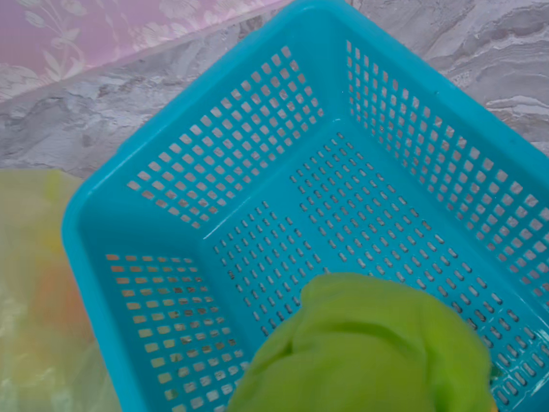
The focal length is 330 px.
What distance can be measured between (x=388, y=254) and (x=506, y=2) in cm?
27.8

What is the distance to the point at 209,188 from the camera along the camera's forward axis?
12.48 inches

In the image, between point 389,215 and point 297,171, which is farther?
point 297,171

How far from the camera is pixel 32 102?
0.546 m

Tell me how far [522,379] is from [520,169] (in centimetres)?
14.6

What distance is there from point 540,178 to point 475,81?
17.5cm

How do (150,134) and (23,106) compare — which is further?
(23,106)

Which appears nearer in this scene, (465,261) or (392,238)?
(465,261)

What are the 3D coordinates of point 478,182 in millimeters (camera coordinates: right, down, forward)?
(135, -14, 192)

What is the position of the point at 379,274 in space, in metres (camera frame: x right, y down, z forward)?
(0.089, 0.054, 0.263)

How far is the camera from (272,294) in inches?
11.75

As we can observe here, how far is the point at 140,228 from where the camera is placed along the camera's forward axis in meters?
0.302

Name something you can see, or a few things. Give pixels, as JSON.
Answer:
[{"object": "green fruit", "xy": [358, 363]}]

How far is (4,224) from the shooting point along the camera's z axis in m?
0.284

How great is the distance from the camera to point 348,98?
29.3cm

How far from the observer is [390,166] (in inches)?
11.33

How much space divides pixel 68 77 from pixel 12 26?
71 mm

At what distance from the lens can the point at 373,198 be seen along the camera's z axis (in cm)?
28.7
